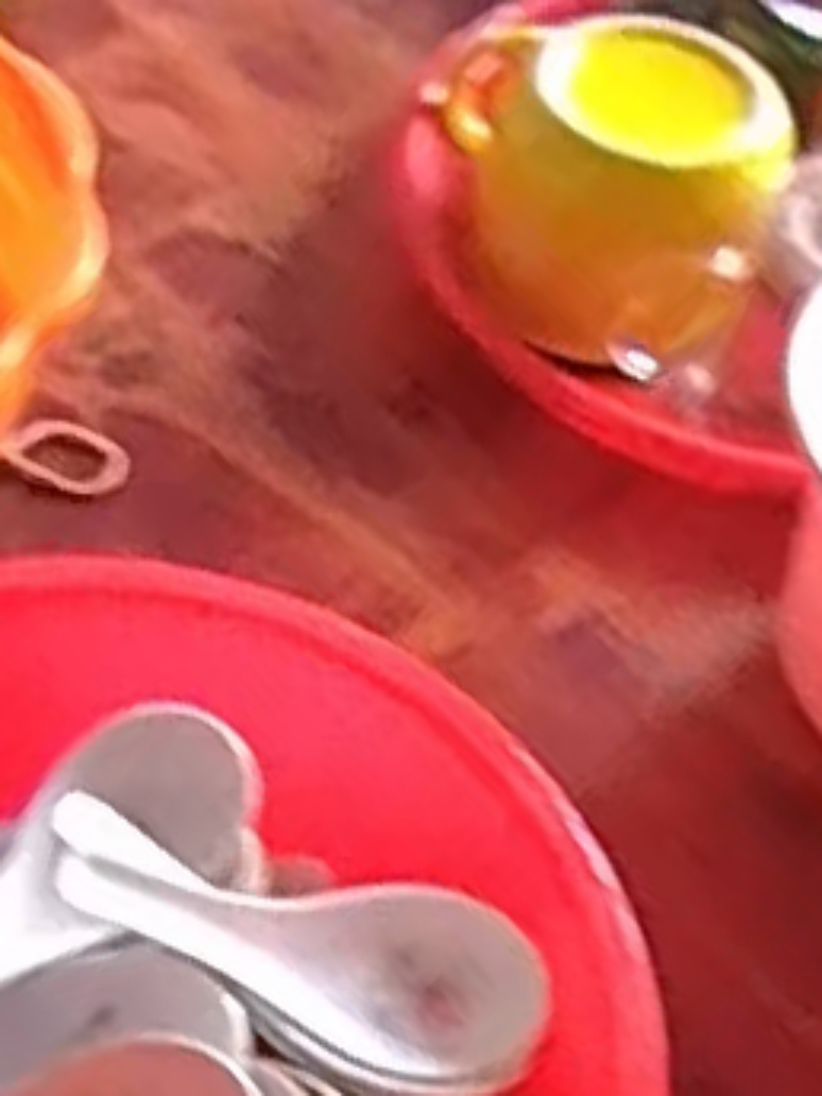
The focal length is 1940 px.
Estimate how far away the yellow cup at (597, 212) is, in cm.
64.0
